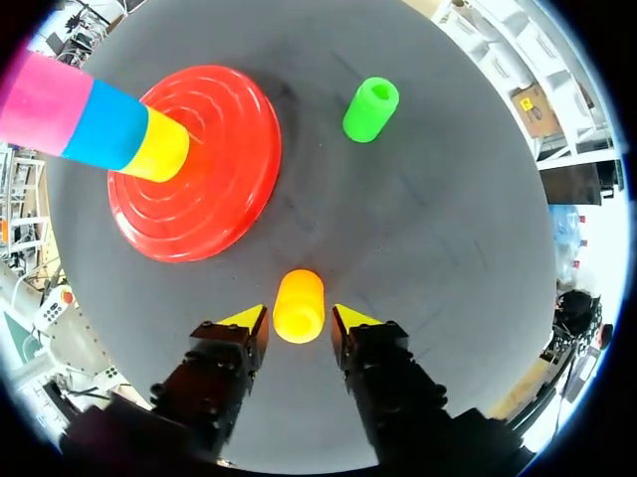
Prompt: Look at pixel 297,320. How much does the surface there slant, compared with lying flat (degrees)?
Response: 5 deg.

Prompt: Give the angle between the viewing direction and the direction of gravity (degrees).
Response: 6 deg.

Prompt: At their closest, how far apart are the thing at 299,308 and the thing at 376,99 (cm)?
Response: 9.6 centimetres.

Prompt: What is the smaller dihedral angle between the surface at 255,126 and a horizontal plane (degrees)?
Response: 3 deg.

